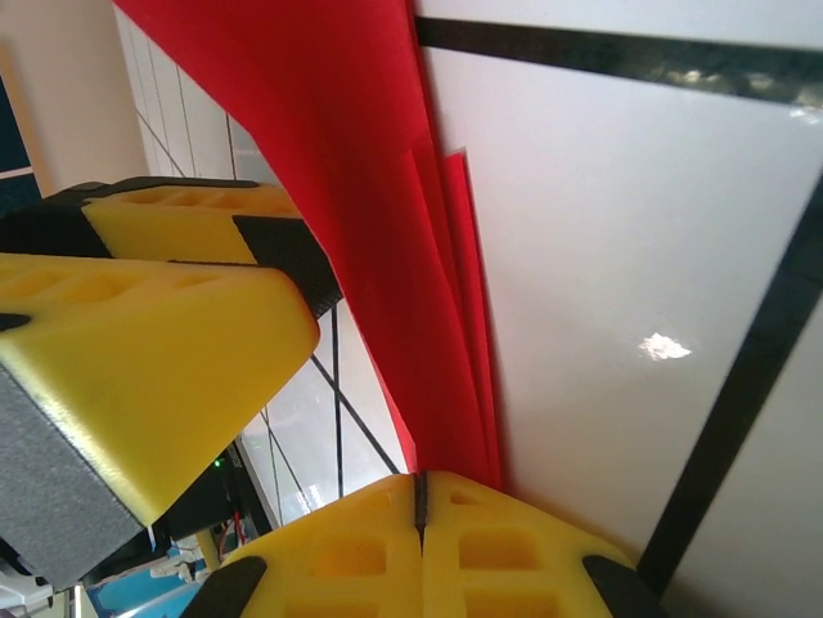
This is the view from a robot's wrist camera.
Up-down offset from the TCP line to the red paper located at (318, 76), per the wrist camera?
up by 7.0 cm
How far do the fingertips need to slide left or right to match up with the red paper located at (318, 76)?
left by 1.8 cm
tcp to the red paper located at (318, 76) along the approach axis, how far
about 2.7 cm
